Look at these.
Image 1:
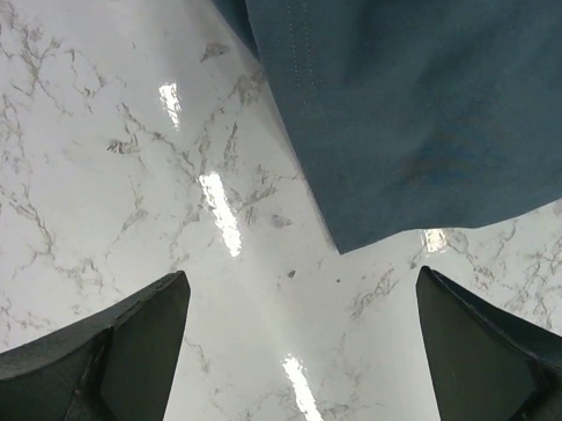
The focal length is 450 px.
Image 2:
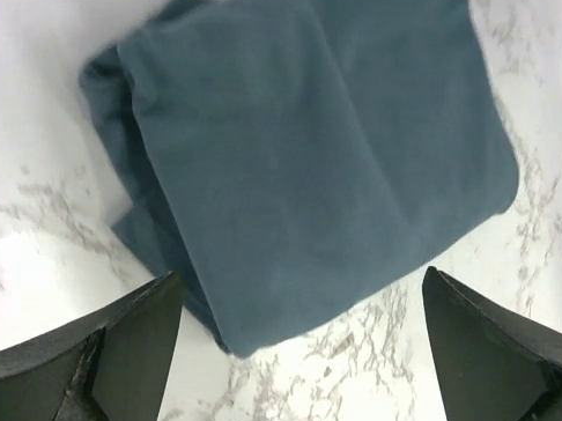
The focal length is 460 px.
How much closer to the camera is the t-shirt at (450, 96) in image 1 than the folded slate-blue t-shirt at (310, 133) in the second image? 3.4 centimetres
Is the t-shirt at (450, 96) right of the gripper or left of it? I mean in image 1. right
